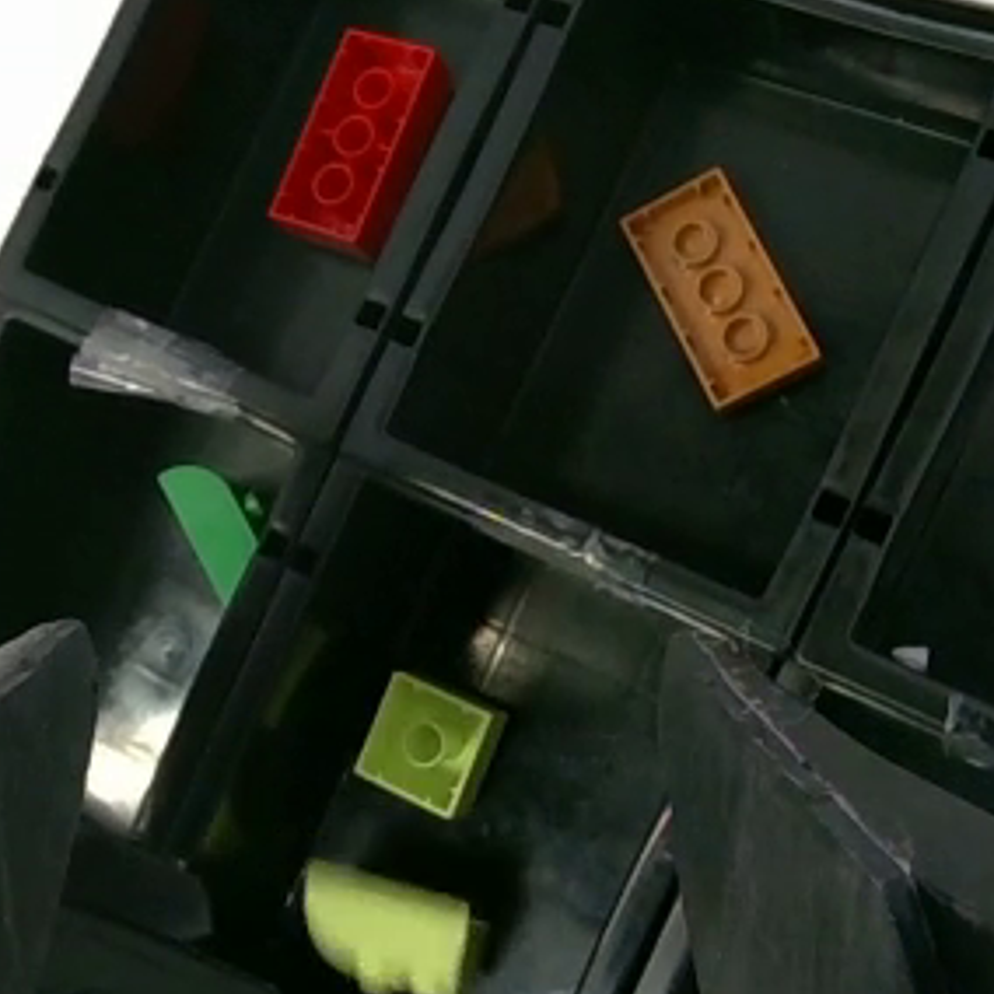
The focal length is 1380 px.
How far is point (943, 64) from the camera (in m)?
0.351
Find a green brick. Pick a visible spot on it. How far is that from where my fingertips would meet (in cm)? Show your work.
Where the fingertips would meet: pixel (370, 664), depth ≈ 14.9 cm
Green brick: pixel (428, 747), depth ≈ 39.1 cm
Forward = object depth - fingertip depth = 39.1 - 14.9 = 24.2 cm
Right of the fingertips ≈ 0.8 cm
Down from the fingertips ≈ 5.3 cm
Straight-line distance = sqrt(forward^2 + right^2 + down^2) = sqrt(24.2^2 + 0.8^2 + 5.3^2) = 24.8 cm
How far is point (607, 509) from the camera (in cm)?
39.8
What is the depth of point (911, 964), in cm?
7.3
